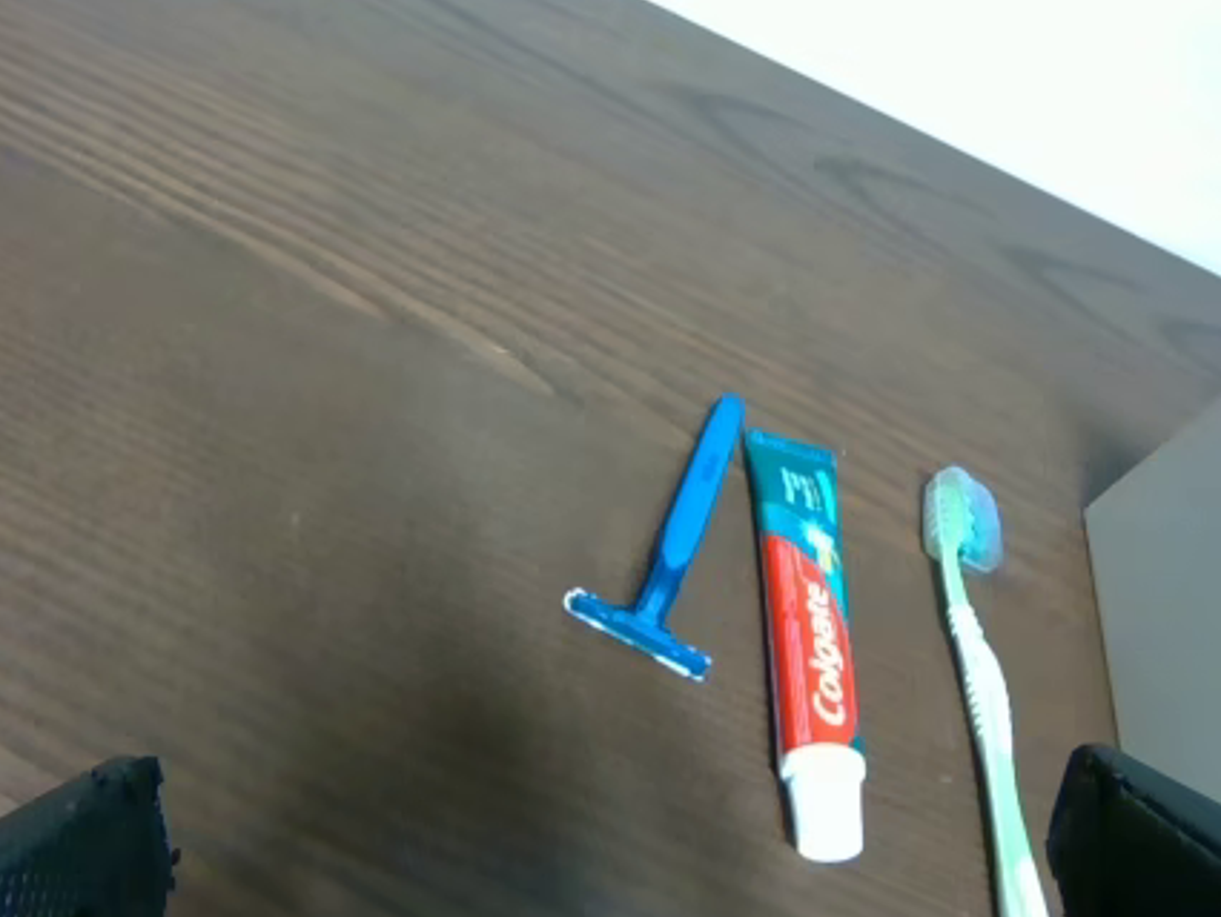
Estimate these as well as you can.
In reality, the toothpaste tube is 2.1cm wide.
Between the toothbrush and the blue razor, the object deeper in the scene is the toothbrush.
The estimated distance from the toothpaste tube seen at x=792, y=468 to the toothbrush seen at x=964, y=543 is 6.6cm.
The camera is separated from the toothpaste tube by 31.9cm.
